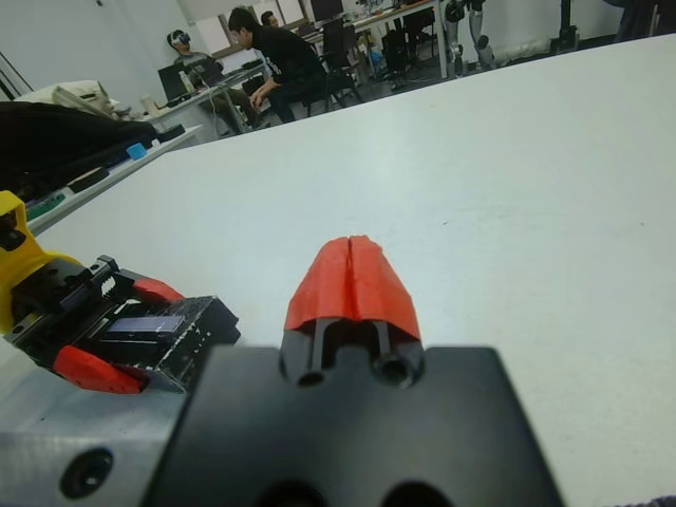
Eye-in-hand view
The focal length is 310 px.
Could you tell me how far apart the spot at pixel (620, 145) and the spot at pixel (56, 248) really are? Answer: About 77 cm.
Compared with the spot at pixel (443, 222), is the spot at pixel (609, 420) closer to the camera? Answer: Yes.
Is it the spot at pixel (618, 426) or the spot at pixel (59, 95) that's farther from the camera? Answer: The spot at pixel (59, 95).
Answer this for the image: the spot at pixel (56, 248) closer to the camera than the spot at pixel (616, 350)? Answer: No.
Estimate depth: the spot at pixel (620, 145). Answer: About 25 cm.
